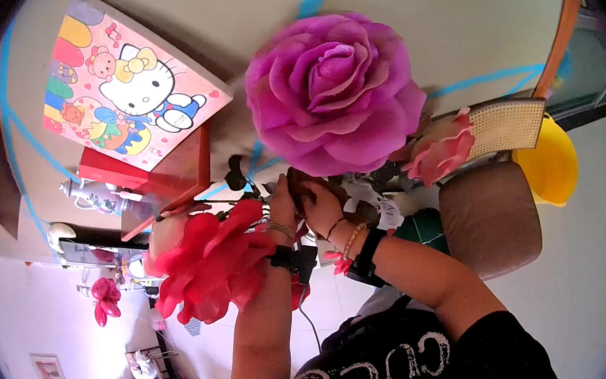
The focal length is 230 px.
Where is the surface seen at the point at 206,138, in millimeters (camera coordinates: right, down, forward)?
(-154, -84, 339)

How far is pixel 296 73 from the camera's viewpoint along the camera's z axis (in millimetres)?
207

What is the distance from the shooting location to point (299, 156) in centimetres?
24.5

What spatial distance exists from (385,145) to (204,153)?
0.864ft

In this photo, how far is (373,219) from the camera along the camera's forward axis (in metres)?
0.523

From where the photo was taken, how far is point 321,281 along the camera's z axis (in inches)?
54.48

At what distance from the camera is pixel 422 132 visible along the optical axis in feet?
1.357

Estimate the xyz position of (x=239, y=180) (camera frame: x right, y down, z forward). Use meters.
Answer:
(-0.158, -0.023, 0.561)

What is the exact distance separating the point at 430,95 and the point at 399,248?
0.370 metres

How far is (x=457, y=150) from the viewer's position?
330 mm

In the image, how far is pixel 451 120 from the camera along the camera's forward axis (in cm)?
37.0

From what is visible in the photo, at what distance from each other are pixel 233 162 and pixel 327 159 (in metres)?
0.393

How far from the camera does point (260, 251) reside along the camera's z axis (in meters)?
0.266

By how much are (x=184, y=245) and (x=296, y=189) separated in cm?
27.2

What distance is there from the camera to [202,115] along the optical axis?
12.67 inches

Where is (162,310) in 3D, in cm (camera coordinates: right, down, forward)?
(-16.1, 13.3, 19.8)
